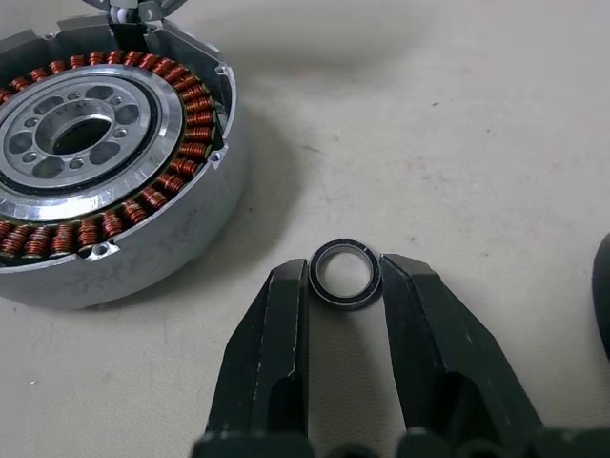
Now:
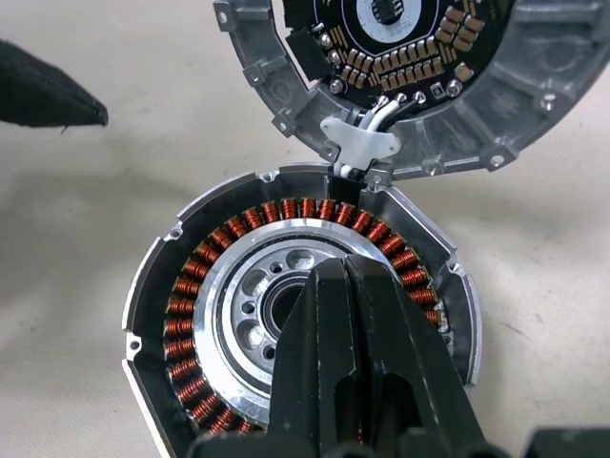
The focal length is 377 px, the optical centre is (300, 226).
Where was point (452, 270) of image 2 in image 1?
[220, 73]
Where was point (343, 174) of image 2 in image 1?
[121, 18]
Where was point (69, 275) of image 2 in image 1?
out of view
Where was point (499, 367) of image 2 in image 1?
[298, 181]
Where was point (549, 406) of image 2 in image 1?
[340, 202]
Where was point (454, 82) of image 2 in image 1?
out of view
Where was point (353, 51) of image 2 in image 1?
out of view
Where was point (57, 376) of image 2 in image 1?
out of view
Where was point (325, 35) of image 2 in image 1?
out of view
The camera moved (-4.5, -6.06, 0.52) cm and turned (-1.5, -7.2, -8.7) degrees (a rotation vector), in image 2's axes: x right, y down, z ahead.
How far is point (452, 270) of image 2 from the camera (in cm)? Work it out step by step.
Match in image 1: (220, 73)
Lens distortion: small
With the camera's turn undone = (220, 73) rotated by (1.5, 7.2, 8.7) degrees = (292, 57)
Shift in y = 57 - 270 = -213 px
Pixels from centre = 57 - 226 = -169 px
Depth = (focal length × move down - pixels from centre × move ahead) / shift = (377 × (-6.06) - (-169) × 0.52) / (-213) = (-2284.62 - (-87.88)) / (-213) = -2196.74 / (-213) = 10.3 cm
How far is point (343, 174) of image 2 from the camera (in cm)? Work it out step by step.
Match in image 1: (121, 18)
Lens distortion: small
With the camera's turn undone = (121, 18) rotated by (1.5, 7.2, 8.7) degrees = (206, -6)
Shift in y = -6 - 174 = -180 px
Pixels from centre = -6 - 226 = -232 px
Depth = (focal length × move down - pixels from centre × move ahead) / shift = (377 × (-6.06) - (-232) × 0.52) / (-180) = (-2284.62 - (-120.64)) / (-180) = -2163.98 / (-180) = 12.0 cm
